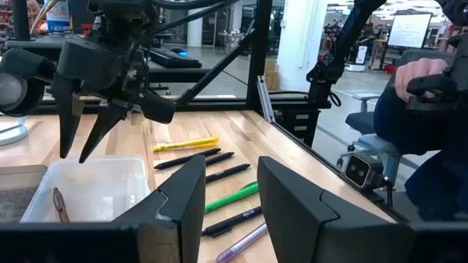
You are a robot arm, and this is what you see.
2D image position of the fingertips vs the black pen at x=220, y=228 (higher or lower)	higher
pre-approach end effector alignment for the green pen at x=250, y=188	right 56 millimetres / down 192 millimetres
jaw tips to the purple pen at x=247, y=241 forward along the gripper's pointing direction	156 millimetres
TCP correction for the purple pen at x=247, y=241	right 37 millimetres / down 193 millimetres
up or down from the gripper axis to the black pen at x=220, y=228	down
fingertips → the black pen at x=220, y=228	265 millimetres
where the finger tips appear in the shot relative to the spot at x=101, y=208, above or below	above
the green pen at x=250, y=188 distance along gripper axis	265 millimetres
